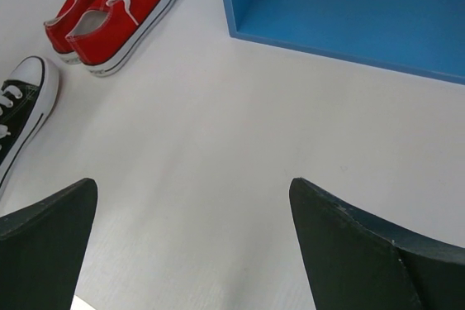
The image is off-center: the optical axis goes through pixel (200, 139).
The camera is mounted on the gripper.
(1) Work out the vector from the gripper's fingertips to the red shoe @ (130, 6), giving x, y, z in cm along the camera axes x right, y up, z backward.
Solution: -9.7, 20.9, -30.9
